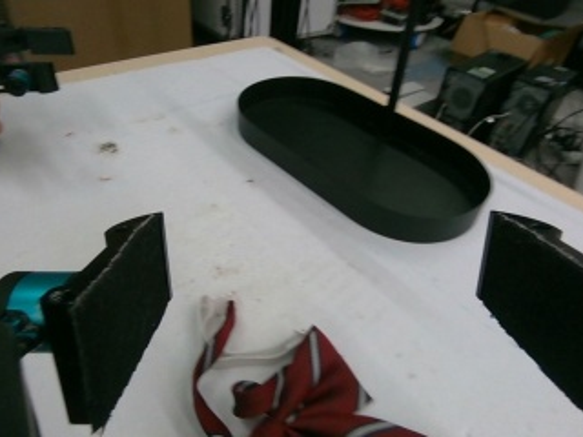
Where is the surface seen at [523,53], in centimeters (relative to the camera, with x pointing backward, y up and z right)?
(-220.8, 91.4, 128.4)

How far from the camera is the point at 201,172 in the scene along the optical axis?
0.390 metres

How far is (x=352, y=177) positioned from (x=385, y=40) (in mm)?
2739

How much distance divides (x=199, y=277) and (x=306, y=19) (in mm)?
2365

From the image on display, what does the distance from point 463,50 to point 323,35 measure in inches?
35.42

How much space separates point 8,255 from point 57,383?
0.121 meters

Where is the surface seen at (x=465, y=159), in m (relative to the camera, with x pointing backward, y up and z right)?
(-0.407, 0.060, 0.177)

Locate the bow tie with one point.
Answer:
[297, 390]

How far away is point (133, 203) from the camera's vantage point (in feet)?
1.137

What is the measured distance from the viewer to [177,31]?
6.133 ft

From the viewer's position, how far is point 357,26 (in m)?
2.810

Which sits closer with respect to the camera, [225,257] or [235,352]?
[235,352]

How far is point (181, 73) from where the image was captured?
561 millimetres

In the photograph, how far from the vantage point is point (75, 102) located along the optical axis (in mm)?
471

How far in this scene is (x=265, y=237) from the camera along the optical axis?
12.98 inches

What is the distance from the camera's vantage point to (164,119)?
1.512 feet

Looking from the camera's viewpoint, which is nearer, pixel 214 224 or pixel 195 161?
pixel 214 224

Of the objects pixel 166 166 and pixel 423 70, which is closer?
pixel 166 166
